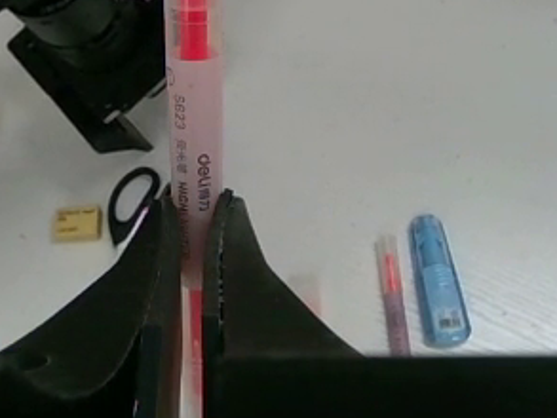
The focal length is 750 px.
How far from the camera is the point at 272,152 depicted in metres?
0.552

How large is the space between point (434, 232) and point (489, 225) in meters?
0.041

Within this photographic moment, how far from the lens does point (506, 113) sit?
0.551 meters

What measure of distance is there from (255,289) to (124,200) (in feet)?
1.510

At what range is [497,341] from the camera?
1.605ft

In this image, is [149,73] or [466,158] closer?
[149,73]

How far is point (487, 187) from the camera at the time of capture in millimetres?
530

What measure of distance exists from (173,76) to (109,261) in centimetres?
41.4

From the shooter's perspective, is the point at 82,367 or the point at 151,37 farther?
the point at 151,37

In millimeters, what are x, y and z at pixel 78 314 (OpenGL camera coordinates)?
(-24, -12, -90)

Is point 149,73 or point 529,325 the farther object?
point 529,325

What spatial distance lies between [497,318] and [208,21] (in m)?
0.410

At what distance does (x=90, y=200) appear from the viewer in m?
0.548

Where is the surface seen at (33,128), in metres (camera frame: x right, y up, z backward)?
(-0.193, 0.063, -0.576)

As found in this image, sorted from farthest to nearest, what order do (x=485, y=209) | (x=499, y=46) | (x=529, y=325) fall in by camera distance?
1. (x=499, y=46)
2. (x=485, y=209)
3. (x=529, y=325)

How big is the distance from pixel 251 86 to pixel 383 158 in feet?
0.381

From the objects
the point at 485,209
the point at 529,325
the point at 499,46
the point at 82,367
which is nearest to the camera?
the point at 82,367

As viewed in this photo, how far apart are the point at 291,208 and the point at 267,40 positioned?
0.480ft

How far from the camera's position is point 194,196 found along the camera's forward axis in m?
0.138

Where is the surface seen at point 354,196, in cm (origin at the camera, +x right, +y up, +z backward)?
(5.2, 1.0, -53.4)

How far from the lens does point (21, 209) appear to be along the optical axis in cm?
54.9

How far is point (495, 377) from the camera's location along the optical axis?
0.115 feet

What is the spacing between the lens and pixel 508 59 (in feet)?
1.867
